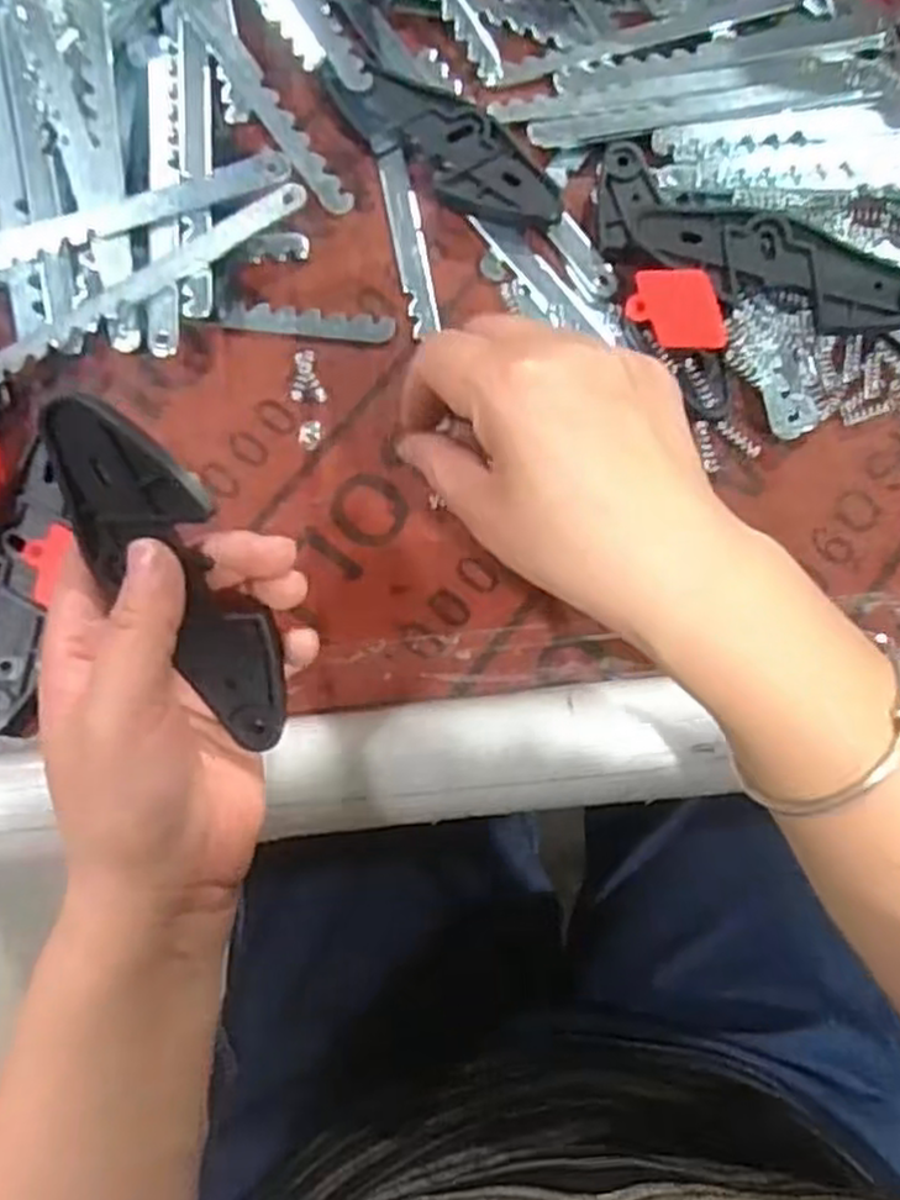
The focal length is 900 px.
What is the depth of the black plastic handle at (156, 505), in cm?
28.9
